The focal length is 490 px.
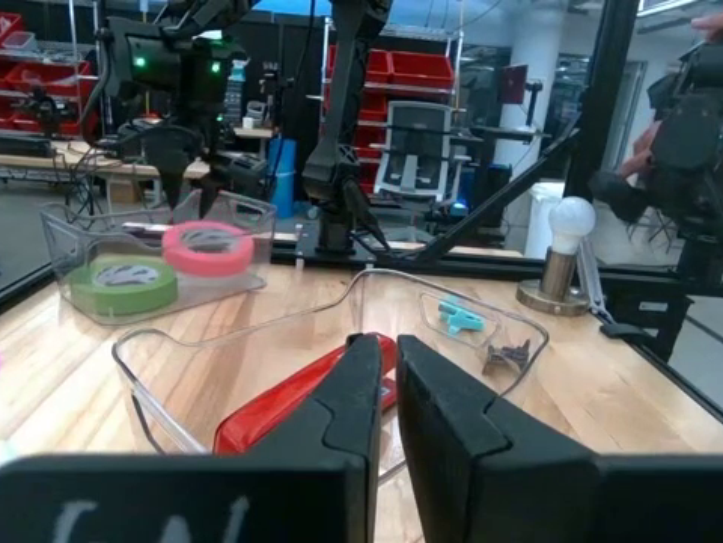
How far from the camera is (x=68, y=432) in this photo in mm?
354

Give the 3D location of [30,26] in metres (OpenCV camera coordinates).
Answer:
(-2.798, -2.069, 4.009)

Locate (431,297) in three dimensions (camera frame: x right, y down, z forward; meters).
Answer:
(0.096, 0.037, 0.682)

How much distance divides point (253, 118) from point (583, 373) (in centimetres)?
424.4

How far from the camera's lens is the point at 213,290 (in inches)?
24.19

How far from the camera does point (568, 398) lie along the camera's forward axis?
1.527ft

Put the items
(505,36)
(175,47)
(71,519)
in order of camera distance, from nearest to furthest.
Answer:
(71,519), (175,47), (505,36)

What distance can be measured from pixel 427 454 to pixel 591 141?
0.747 metres

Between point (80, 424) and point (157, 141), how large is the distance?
0.316 metres

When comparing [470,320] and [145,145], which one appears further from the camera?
[470,320]

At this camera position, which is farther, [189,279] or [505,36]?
[505,36]

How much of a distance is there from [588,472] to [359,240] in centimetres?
78.3

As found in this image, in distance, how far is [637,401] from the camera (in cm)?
47.2

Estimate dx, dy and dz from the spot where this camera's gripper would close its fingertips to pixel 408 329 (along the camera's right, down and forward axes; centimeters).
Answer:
(4.9, 4.9, 46.9)

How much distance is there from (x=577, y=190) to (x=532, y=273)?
0.470 feet

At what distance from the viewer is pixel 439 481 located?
0.074 m

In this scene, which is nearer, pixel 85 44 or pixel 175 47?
pixel 175 47

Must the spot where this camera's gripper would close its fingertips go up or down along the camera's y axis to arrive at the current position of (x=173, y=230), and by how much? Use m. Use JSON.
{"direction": "up", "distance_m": 0.072}

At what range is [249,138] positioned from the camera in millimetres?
3740

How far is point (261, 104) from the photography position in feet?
14.171

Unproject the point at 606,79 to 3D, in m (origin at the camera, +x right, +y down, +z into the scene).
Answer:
(0.342, -0.268, 0.691)

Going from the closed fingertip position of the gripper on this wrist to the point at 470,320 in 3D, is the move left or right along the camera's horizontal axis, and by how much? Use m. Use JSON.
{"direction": "right", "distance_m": 0.126}

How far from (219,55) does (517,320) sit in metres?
0.480

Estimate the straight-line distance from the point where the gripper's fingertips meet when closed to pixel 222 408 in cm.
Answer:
33.0

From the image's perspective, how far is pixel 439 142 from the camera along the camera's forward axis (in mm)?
3378

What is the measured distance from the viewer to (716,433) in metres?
0.435

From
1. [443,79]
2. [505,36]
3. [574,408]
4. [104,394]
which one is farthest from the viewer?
[505,36]
